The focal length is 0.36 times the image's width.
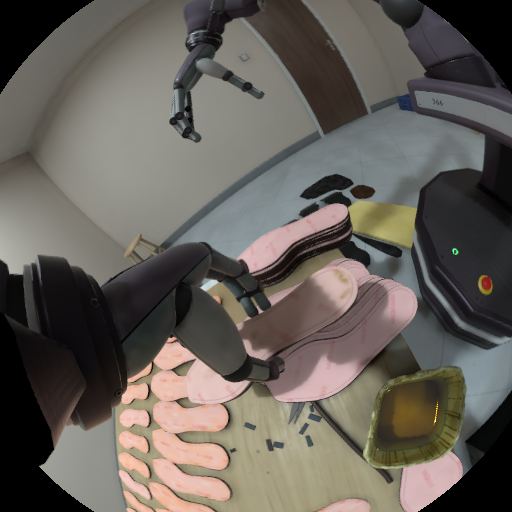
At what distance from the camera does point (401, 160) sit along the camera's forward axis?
2.700ft

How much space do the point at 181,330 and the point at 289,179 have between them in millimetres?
1546

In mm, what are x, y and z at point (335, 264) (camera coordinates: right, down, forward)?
(134, 14, 287)

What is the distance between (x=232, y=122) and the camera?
1433 millimetres

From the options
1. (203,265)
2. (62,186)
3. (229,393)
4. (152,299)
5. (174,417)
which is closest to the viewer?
(152,299)

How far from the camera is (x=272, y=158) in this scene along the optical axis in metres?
1.742

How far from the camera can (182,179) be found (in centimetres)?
168.7

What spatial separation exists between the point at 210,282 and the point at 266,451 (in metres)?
0.427

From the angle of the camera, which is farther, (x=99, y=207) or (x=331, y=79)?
(x=99, y=207)

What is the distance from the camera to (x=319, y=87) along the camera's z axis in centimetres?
127.5

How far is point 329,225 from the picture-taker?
0.283m

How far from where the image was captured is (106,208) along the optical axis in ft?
5.249

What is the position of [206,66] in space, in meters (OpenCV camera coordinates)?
(-0.077, -0.293, 0.165)

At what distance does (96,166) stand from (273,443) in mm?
2424

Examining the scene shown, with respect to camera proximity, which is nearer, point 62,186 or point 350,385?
point 350,385

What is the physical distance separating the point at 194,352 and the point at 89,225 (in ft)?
8.267

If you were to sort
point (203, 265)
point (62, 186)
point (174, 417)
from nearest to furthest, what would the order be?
point (203, 265) → point (174, 417) → point (62, 186)

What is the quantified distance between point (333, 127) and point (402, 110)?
3.299 ft

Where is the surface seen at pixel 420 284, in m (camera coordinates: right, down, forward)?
(0.507, 0.088, 0.396)

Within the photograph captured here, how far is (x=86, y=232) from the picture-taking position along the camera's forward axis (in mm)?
1474

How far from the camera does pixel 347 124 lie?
1575 mm

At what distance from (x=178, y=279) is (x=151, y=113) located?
78.55 inches

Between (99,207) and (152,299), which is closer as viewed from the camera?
(152,299)
